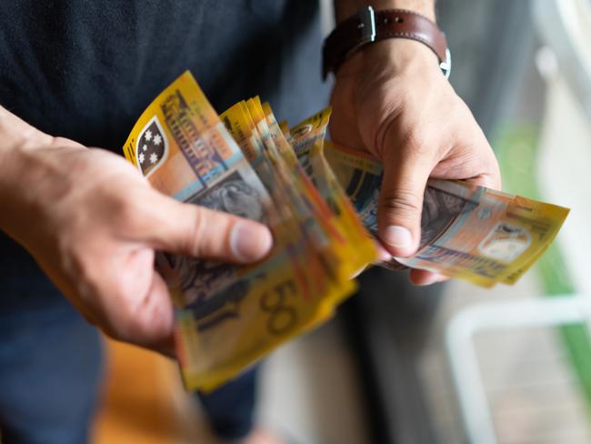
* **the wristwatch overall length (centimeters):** 7
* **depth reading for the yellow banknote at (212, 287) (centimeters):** 44
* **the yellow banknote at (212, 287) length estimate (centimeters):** 14
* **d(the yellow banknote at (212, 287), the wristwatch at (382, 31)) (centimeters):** 17
